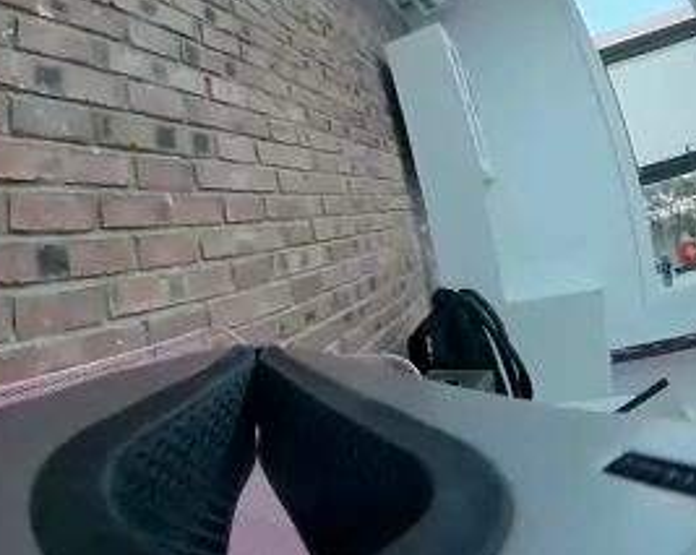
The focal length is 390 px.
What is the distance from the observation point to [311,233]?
91.2 cm

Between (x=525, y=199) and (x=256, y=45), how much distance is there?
6.931 ft

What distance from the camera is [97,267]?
0.432 metres

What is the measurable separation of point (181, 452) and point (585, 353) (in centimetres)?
170.2

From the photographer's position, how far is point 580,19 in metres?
2.114

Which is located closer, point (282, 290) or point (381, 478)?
point (381, 478)

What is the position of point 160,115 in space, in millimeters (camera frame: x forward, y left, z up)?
(523, 288, 242)

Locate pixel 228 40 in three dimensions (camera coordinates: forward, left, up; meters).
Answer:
(0.680, 0.236, 0.484)

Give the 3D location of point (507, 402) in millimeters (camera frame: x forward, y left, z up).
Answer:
(90, -35, -28)

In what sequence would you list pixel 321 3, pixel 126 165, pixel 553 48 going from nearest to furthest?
pixel 126 165 → pixel 321 3 → pixel 553 48

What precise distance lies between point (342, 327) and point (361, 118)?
2.403 feet

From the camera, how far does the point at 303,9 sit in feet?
3.344

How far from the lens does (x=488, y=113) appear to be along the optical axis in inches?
94.68

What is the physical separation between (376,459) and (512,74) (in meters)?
2.808

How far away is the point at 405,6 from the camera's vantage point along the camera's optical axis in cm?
237.5

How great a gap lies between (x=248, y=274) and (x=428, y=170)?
1.103m

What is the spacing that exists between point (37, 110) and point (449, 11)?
2827mm

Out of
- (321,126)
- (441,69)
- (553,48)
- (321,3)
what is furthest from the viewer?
(553,48)

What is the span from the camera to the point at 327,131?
1053mm

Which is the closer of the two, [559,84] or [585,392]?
[585,392]

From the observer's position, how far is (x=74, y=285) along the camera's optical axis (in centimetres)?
40.3

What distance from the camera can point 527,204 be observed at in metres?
2.430
